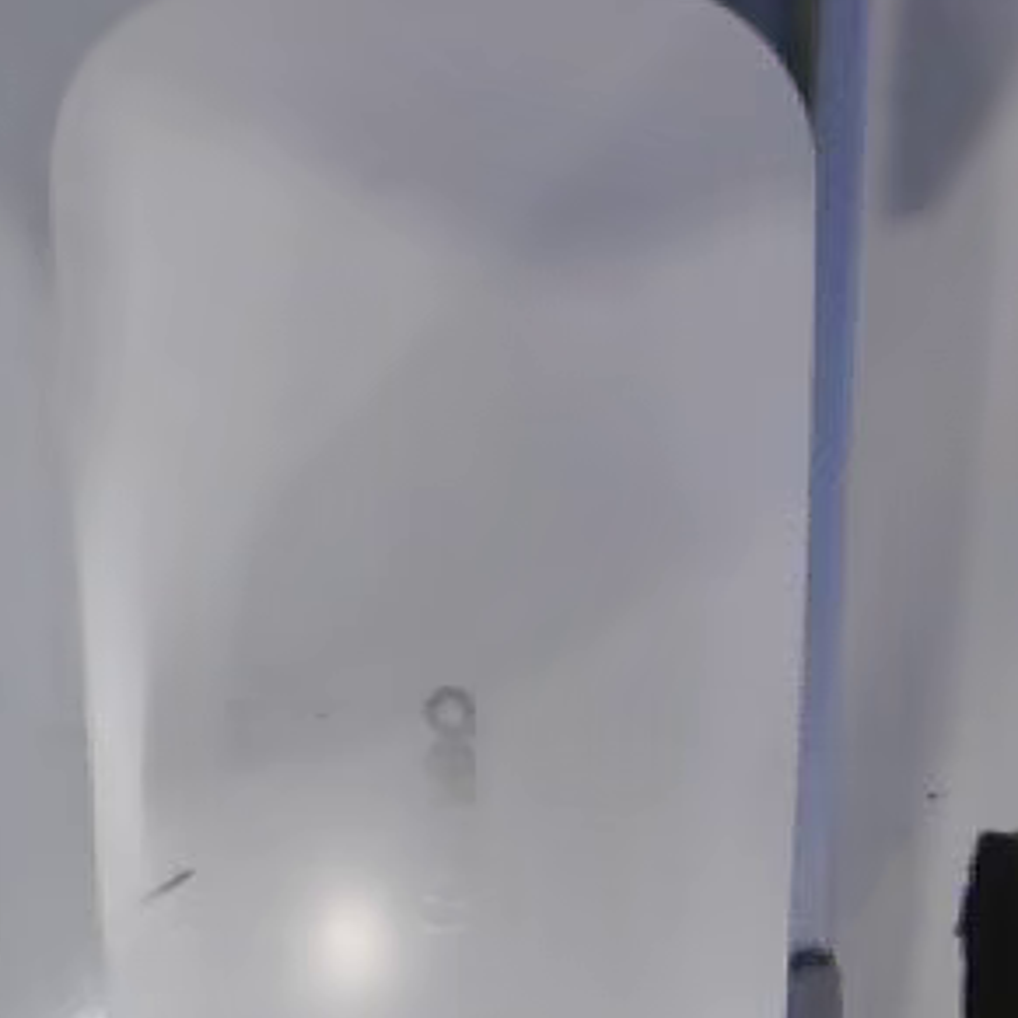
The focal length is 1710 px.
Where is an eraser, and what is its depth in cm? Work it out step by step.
Pixel: (435, 662)
Edge pixels: (89, 678), (799, 678)
Span in the image = 799 - 89 = 710 px
Real span ≈ 5.9 cm
Depth = focal length · real span / span in the image = 1710 · 5.9 / 710 = 14.2 cm
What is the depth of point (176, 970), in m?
0.150
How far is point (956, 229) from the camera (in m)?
0.179
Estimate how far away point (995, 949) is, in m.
0.113
